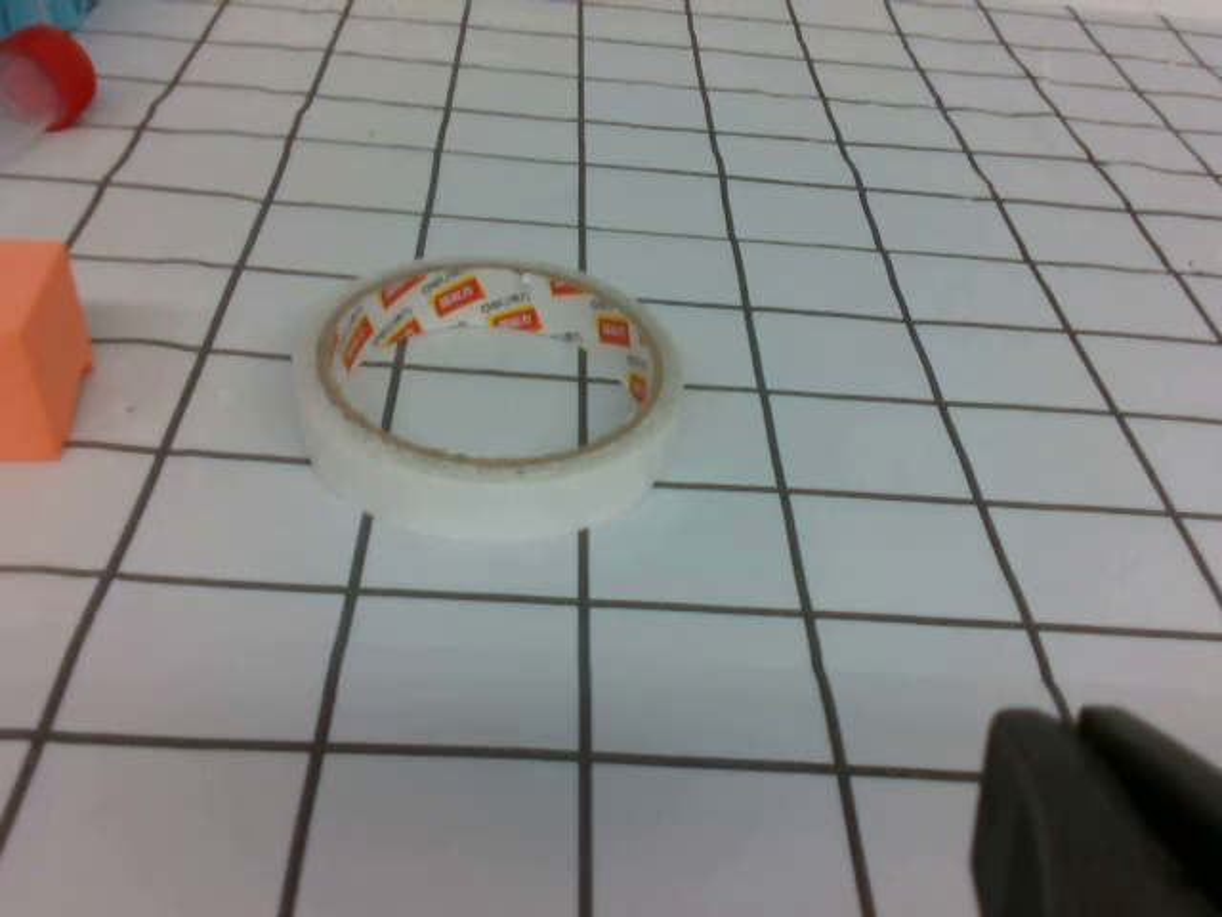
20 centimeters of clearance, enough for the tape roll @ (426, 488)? yep
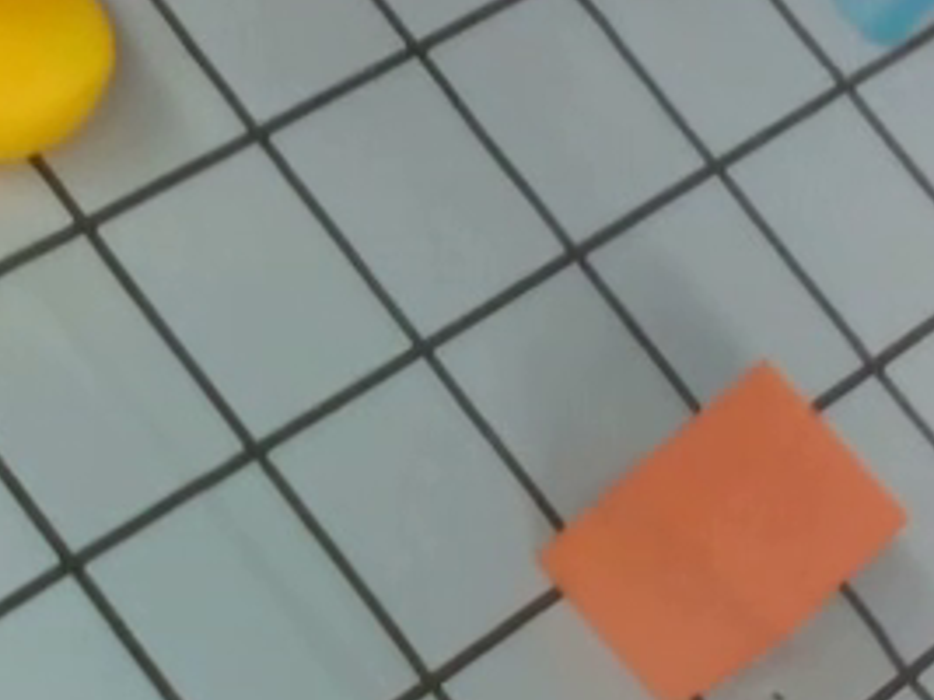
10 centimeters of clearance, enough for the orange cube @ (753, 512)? yep
